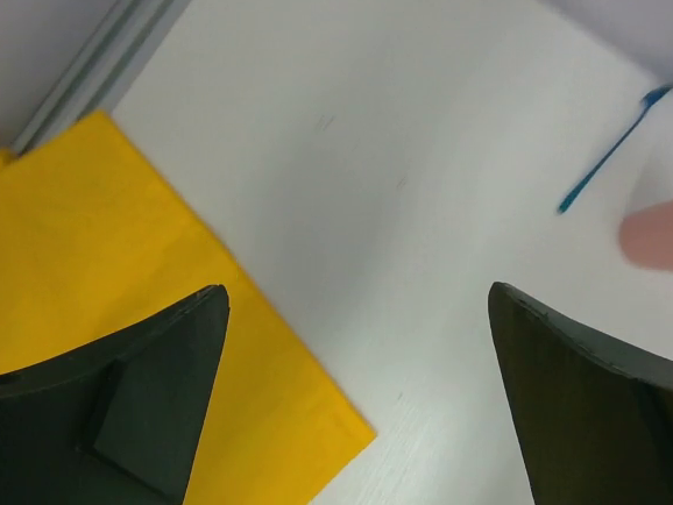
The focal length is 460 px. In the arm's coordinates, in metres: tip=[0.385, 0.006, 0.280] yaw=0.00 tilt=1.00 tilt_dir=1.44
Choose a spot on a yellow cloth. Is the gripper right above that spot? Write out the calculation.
Yellow cloth: pixel (90, 246)
Where the gripper would land: (303, 290)
Offset right in the picture ~ -0.183 m
Offset up in the picture ~ 0.039 m
Picture right, in the arm's axes = (cos(yaw), sin(yaw)) = (cos(0.00), sin(0.00)) = (1.000, 0.000)
Picture up, in the arm's axes = (-sin(yaw), cos(yaw)) = (0.000, 1.000)
Move = offset right * picture right + offset up * picture up = -0.183 * (1.000, 0.000) + 0.039 * (0.000, 1.000) = (-0.183, 0.039) m
Goal = tip + move = (0.385, 0.006) + (-0.183, 0.039) = (0.202, 0.045) m
Distance to move = sqrt((-0.183)**2 + 0.039**2) = 0.187 m
Lined up (within 0.02 m)? 0.187 >= 0.02, so no
